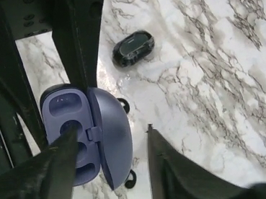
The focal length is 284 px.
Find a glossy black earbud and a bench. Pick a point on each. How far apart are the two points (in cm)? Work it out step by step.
Glossy black earbud: pixel (133, 47), depth ≈ 40.6 cm
Bench: pixel (237, 104), depth ≈ 41.8 cm
Offset across the image ≈ 17.6 cm
Depth offset = 41.8 − 40.6 = 1.2 cm
Total distance = √(offset across the image² + depth offset²) = √(17.6² + 1.2²) = 17.6 cm
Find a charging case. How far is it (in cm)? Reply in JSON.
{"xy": [110, 140], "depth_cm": 15.1}
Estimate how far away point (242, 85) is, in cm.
42.7
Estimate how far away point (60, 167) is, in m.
0.103
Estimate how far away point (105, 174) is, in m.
0.167
